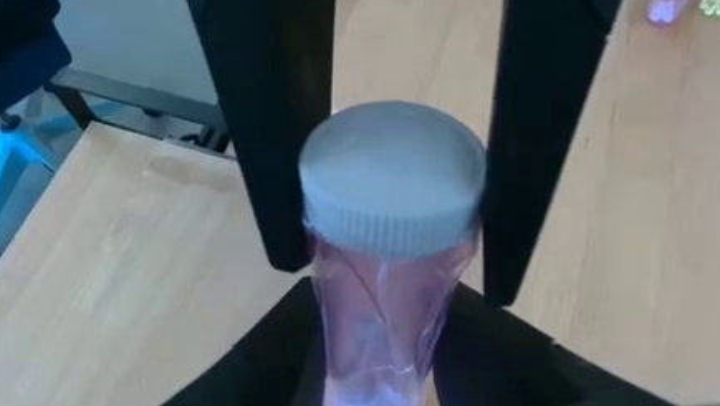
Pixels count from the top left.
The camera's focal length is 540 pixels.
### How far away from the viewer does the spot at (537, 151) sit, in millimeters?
About 68 mm from the camera.

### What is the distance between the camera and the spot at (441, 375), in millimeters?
Looks like 97 mm.

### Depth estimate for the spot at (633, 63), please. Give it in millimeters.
448 mm or so.

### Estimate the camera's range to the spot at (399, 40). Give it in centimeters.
Roughly 48.0 cm.

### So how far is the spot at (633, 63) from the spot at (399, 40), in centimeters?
Somewhere around 19.4 cm.

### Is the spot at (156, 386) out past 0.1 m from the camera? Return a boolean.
True

